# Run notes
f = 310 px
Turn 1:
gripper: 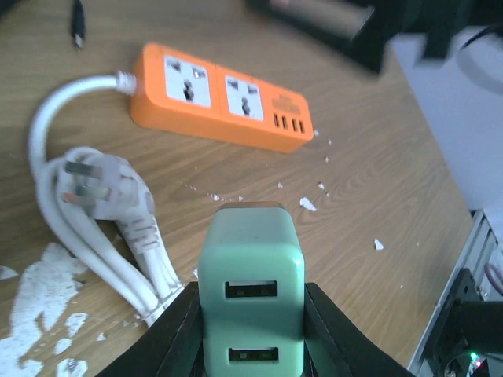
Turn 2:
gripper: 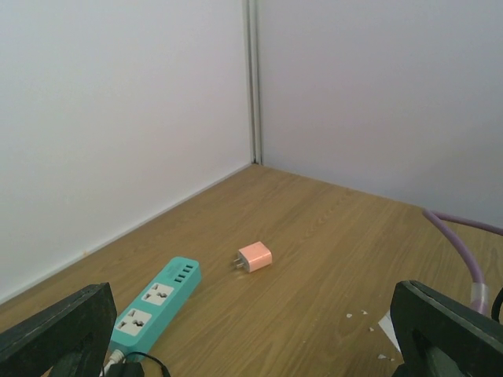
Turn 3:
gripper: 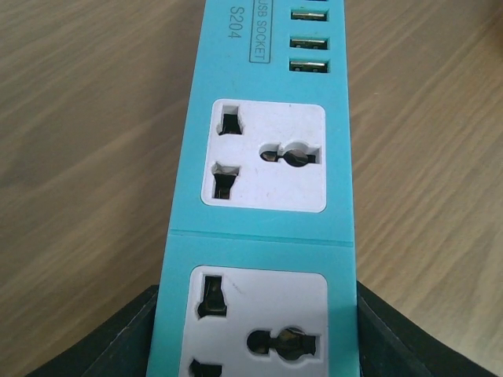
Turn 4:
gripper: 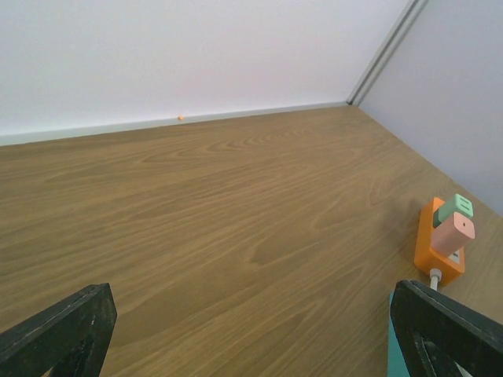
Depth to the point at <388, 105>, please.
76.9 cm.
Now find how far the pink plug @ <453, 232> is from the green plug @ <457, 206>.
5.2 cm.
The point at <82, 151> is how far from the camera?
33.5 cm.
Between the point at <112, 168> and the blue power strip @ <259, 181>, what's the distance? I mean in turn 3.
6.3 cm.
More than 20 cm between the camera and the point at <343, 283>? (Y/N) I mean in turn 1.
Y.
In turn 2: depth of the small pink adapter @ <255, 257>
49.3 cm.
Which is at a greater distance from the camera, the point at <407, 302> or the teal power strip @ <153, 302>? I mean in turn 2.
The teal power strip @ <153, 302>.
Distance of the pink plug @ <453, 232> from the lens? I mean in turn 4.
37.0 cm.
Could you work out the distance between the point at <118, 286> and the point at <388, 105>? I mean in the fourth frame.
75.2 cm.
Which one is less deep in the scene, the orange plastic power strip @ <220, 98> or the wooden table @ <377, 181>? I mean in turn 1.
The orange plastic power strip.
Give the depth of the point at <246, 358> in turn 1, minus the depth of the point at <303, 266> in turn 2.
-42.6 cm.
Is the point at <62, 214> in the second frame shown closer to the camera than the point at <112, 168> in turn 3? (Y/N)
N.
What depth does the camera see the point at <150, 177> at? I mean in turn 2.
66.3 cm.
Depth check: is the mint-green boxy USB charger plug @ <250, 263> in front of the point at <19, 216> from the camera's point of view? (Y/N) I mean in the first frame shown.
Y.
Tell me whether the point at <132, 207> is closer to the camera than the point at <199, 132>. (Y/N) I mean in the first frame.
Y.
